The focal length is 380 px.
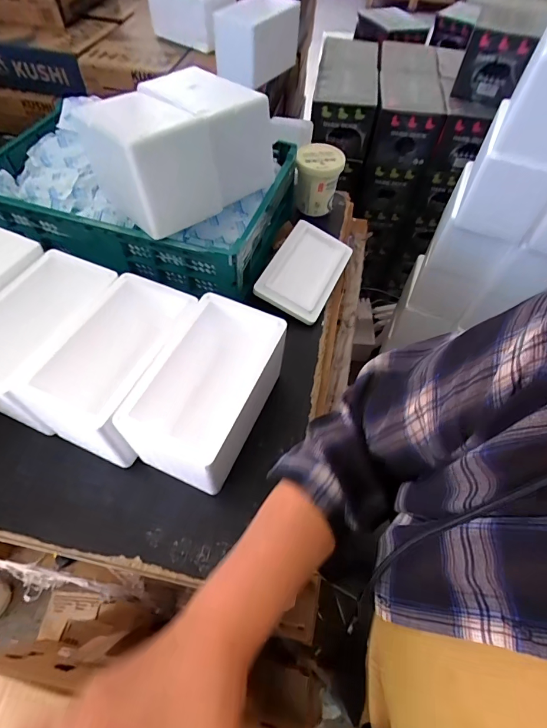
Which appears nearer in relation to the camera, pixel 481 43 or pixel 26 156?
pixel 26 156

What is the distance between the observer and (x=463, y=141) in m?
1.11

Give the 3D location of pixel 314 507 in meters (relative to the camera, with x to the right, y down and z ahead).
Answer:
(0.032, 0.113, 0.301)

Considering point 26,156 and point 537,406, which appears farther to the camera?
point 26,156

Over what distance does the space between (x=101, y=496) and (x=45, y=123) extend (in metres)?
0.84

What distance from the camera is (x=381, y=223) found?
4.430 feet

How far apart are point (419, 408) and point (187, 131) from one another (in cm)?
55.6

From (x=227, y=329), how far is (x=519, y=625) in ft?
1.64

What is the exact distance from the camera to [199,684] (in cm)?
22.5

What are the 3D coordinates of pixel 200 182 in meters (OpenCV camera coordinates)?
(-0.136, -0.336, 0.707)

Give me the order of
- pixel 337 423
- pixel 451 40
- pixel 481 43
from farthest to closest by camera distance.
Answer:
1. pixel 451 40
2. pixel 481 43
3. pixel 337 423

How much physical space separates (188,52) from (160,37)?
121 mm

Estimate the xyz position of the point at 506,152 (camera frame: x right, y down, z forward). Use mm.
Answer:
(391, -355, 642)

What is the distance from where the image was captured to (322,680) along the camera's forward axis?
102.6 cm

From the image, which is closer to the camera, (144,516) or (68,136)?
(144,516)

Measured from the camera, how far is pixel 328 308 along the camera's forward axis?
82.4 cm

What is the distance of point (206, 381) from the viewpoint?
0.61m

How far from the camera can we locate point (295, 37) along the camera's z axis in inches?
41.29

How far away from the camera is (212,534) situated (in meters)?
0.57

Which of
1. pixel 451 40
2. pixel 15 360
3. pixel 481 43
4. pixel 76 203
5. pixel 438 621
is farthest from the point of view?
pixel 451 40

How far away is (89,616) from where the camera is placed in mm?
885

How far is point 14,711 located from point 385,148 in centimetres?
136.6

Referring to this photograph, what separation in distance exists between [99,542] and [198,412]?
0.23 meters
